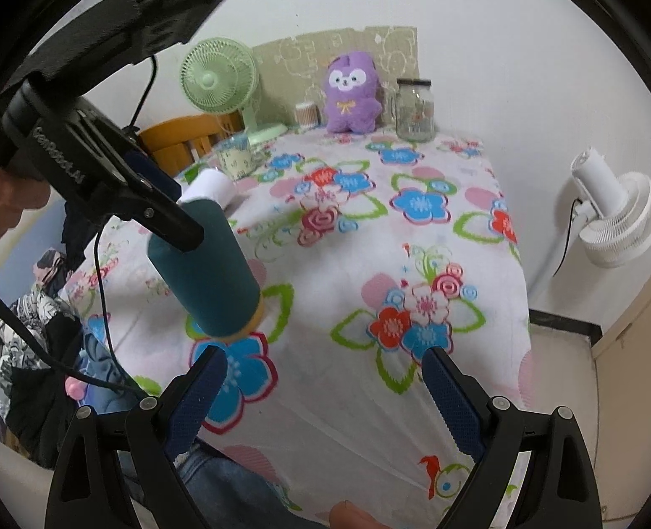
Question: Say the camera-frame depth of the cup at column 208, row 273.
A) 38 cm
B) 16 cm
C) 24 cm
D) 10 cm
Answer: B) 16 cm

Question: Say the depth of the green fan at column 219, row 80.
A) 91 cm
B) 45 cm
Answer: B) 45 cm

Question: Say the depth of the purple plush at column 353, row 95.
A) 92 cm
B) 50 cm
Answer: B) 50 cm

